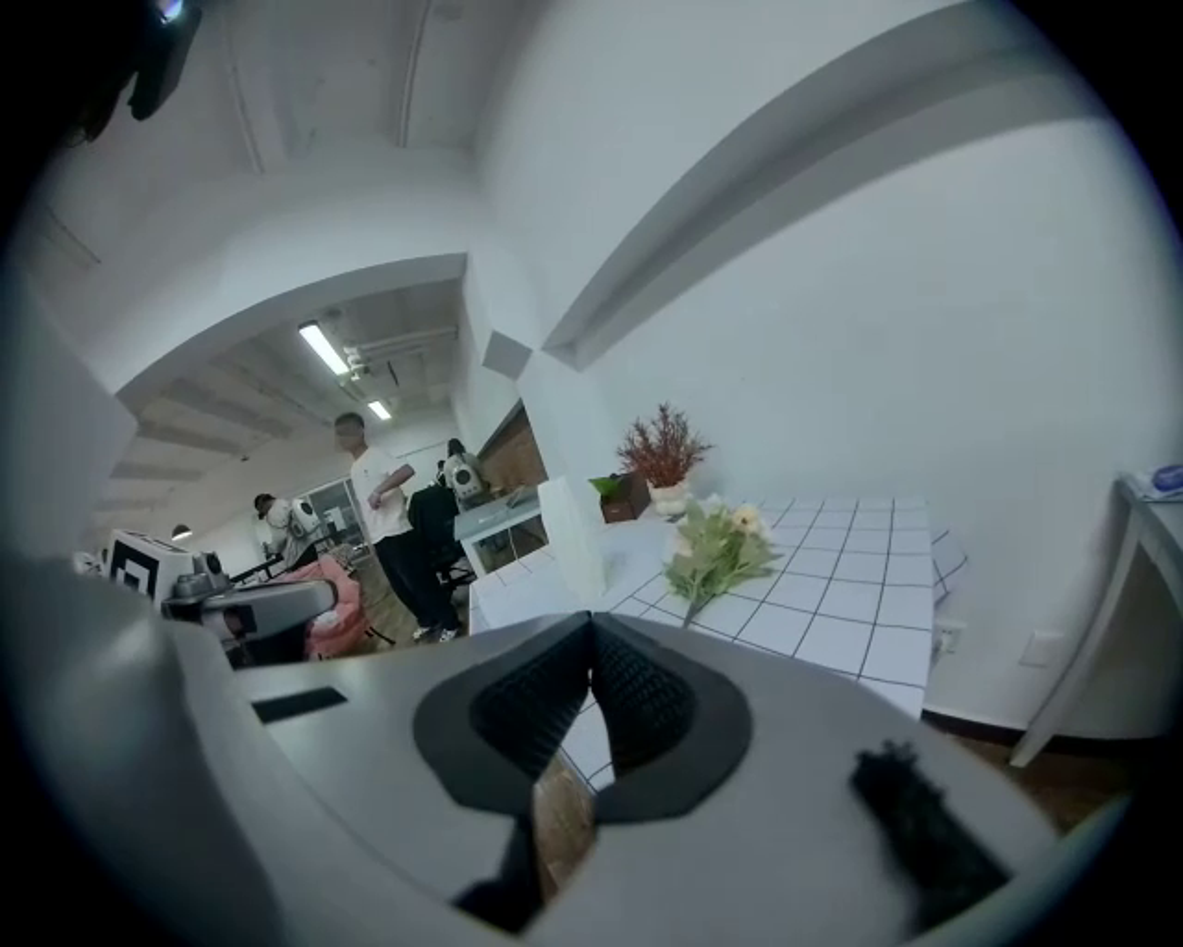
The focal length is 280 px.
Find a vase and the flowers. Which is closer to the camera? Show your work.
Vase: pixel (570, 531), depth ≈ 42.9 cm
Flowers: pixel (714, 544), depth ≈ 33.9 cm
Comparison: 33.9 < 42.9
Closer to the camera: flowers
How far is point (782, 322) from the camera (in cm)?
49.3
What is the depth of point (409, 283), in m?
1.165
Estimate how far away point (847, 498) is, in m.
0.427
